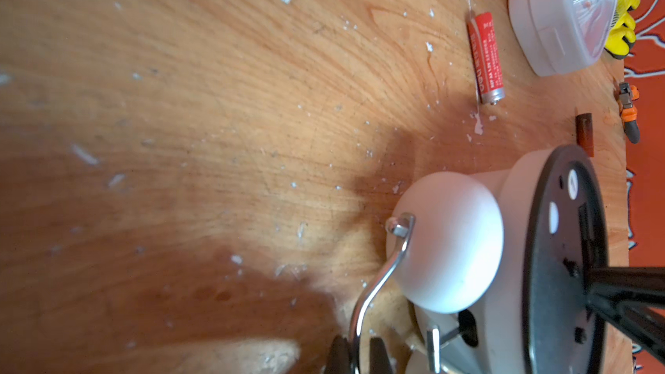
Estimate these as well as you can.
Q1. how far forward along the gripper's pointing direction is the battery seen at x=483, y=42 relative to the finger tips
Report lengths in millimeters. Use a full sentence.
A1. Along the tool axis, the battery seen at x=483, y=42 sits beyond the tool tip by 120 mm.

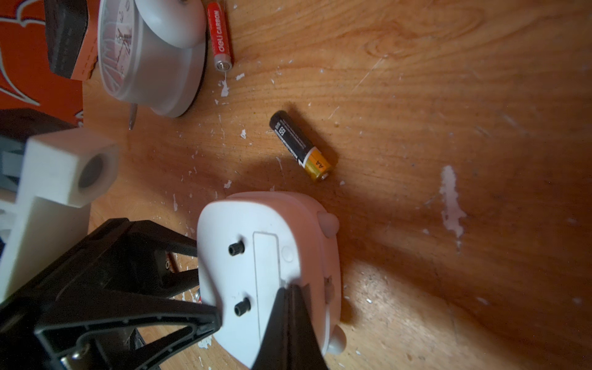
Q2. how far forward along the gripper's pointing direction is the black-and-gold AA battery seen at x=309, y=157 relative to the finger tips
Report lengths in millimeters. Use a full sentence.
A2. Along the tool axis, the black-and-gold AA battery seen at x=309, y=157 sits beyond the tool tip by 47 mm.

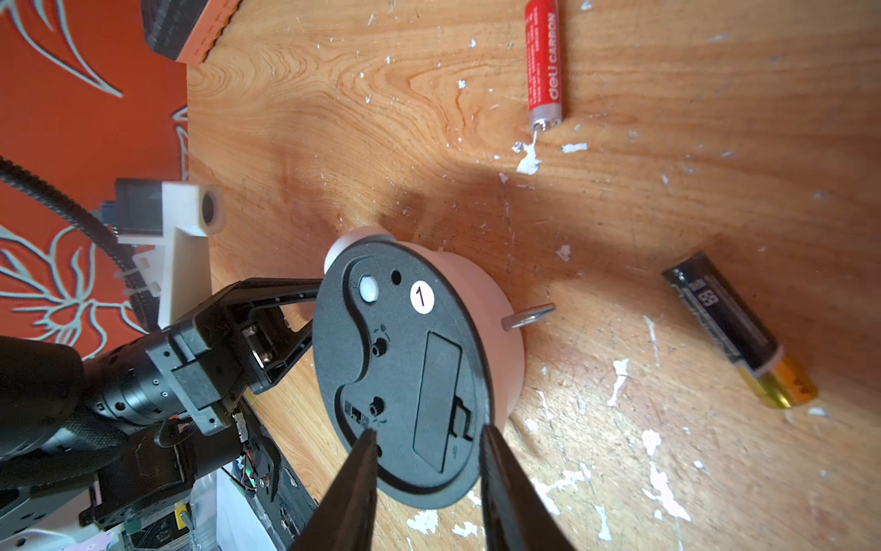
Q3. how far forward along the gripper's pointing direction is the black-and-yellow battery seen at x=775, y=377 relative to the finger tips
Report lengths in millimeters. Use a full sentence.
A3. Along the tool axis, the black-and-yellow battery seen at x=775, y=377 sits beyond the tool tip by 8 mm.

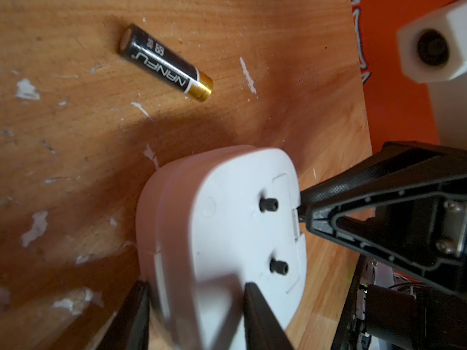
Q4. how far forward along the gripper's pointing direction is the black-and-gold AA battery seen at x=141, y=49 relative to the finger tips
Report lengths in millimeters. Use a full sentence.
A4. Along the tool axis, the black-and-gold AA battery seen at x=141, y=49 sits beyond the tool tip by 46 mm.

